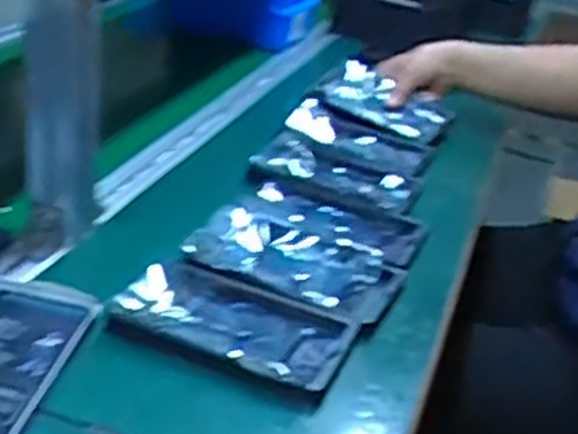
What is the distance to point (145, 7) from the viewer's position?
1416 millimetres

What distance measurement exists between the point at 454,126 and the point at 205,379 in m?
0.577

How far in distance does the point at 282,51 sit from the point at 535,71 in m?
0.373

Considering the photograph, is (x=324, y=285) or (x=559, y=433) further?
(x=559, y=433)

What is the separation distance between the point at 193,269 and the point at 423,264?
0.196 metres

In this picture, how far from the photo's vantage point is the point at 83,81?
25.47 inches

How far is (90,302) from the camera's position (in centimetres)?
59.1

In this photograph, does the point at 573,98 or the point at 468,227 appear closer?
the point at 468,227

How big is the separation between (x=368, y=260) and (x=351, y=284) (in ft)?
0.083

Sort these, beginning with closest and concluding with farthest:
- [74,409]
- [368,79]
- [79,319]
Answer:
[74,409], [79,319], [368,79]

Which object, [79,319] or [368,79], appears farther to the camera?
[368,79]

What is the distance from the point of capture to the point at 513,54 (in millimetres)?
1178

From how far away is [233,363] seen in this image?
1.893 feet

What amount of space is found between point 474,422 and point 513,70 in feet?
1.792

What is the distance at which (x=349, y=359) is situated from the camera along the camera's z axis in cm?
60.3

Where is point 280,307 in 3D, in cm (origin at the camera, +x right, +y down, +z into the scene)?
(-0.6, 6.7, 63.5)

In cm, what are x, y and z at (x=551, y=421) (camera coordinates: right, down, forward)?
(26.2, 20.4, 85.2)

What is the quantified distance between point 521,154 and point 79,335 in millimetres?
1351

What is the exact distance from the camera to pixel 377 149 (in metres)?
0.951

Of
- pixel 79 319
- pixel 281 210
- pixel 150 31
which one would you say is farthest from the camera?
pixel 150 31

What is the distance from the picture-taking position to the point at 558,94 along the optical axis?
3.804 ft

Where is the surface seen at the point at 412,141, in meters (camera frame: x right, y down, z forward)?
(0.141, -0.086, 0.977)

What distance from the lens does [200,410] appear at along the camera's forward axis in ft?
1.788
